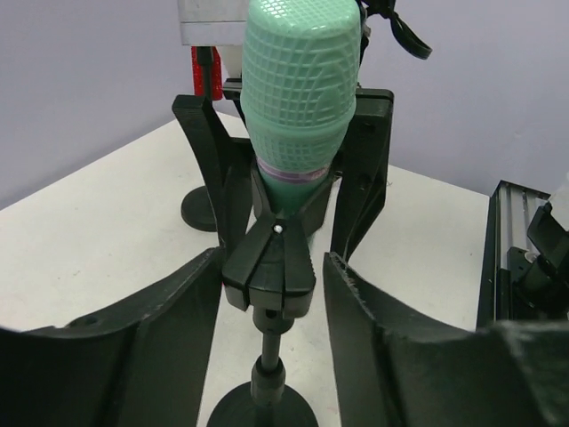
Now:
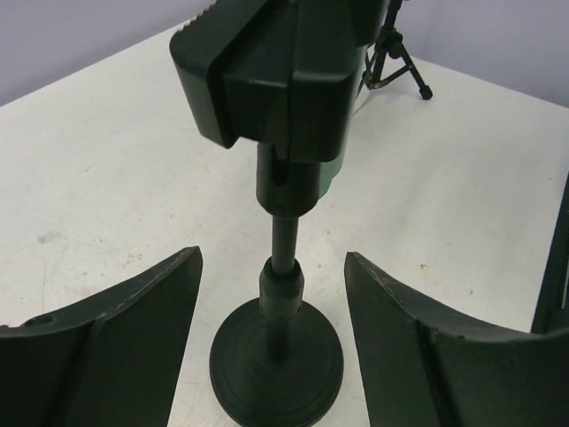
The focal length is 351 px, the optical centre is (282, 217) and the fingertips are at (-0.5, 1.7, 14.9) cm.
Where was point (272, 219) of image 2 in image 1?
[263, 335]
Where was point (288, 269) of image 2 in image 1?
[273, 366]
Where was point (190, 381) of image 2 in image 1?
out of view
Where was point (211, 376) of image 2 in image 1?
out of view
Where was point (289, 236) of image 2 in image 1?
[274, 345]
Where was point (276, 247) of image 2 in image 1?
[265, 353]
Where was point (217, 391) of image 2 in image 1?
out of view
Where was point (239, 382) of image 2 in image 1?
out of view
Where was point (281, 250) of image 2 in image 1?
[268, 354]
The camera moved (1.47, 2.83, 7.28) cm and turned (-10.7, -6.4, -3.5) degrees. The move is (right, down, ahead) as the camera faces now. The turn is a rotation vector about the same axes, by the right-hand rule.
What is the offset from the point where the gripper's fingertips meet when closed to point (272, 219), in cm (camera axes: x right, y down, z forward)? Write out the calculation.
Same point in image 1: (263, 335)
Lens distortion: small
Corrected for the turn = (263, 335) rotated by (10.7, 6.4, 3.5) degrees = (297, 265)
Disparity in y = 265 - 219 = 46 px
Pixels from centre = 265 - 217 = 48 px
Depth = (focal length · move down - pixels from centre · move ahead) / disparity = (351 · 2.83 - 48 · 7.28) / 46 = (993.33 - 349.44) / 46 = 643.89 / 46 = 14.0 cm
Right of the camera = (x - centre x) · depth / focal length = (272 - 282) · 14.0 / 351 = -0.4 cm
Down from the camera = (y - centre y) · depth / focal length = (219 - 217) · 14.0 / 351 = 0.1 cm
From the fingertips = (right, down, depth) - fingertips = (-0.4, 0.1, 14.0) - (-0.5, 1.7, 14.9) = (0.1, -1.6, -0.9) cm
Between the fingers? maybe
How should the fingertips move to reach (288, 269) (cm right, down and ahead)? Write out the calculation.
Same point in image 1: (273, 366)
Lens distortion: small
Corrected for the turn = (273, 366) rotated by (10.7, 6.4, 3.5) degrees = (305, 294)
Disparity in y = 294 - 269 = 25 px
Pixels from centre = 294 - 217 = 77 px
Depth = (focal length · move down - pixels from centre · move ahead) / disparity = (351 · 2.83 - 77 · 7.28) / 25 = (993.33 - 560.56) / 25 = 432.77 / 25 = 17.3 cm
Right of the camera = (x - centre x) · depth / focal length = (288 - 282) · 17.3 / 351 = 0.3 cm
Down from the camera = (y - centre y) · depth / focal length = (269 - 217) · 17.3 / 351 = 2.6 cm
From the fingertips = (right, down, depth) - fingertips = (0.3, 2.6, 17.3) - (-0.5, 1.7, 14.9) = (0.8, 0.9, 2.4) cm
Between the fingers? no
